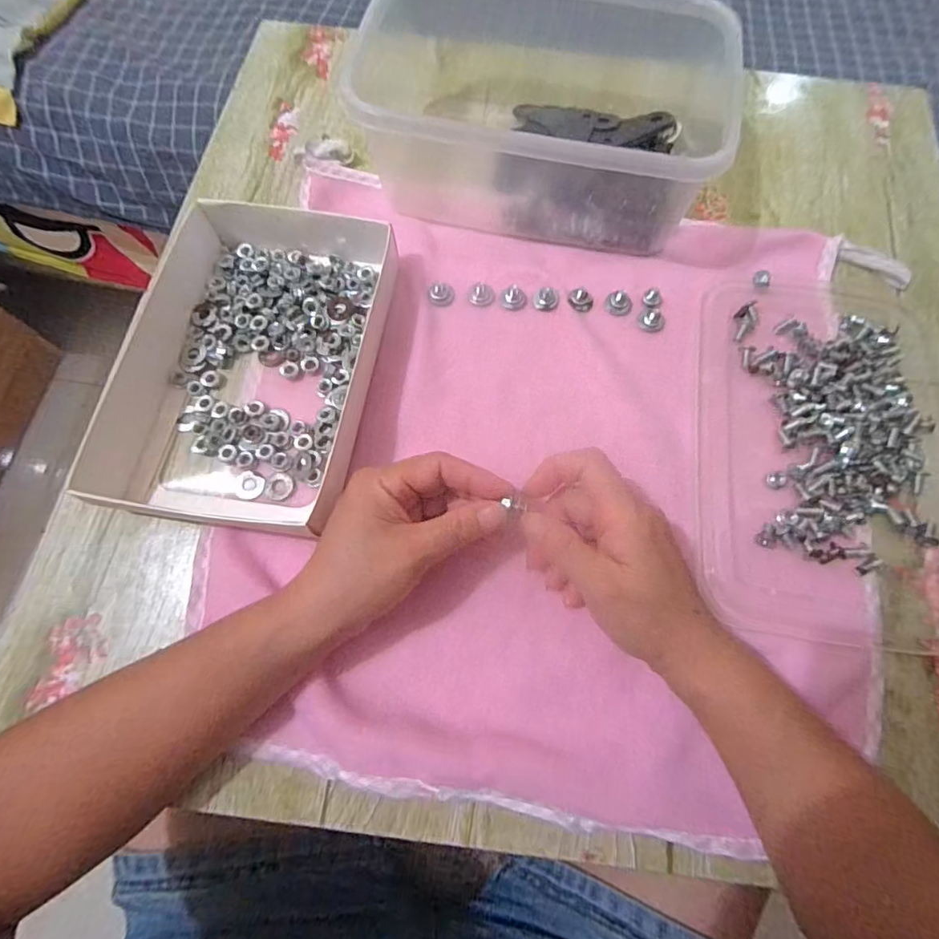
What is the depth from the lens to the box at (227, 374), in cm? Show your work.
Edge pixels: (276, 206), (197, 521)
Physical size across the line of sight ≈ 20.7 cm
Apparent size = √((276 − 197)² + (521 − 206)²) = 325 px
Focal length ≈ 490 px
Distance = focal length × physical size ÷ apparent size = 490 × 20.7 ÷ 325 = 31.2 cm
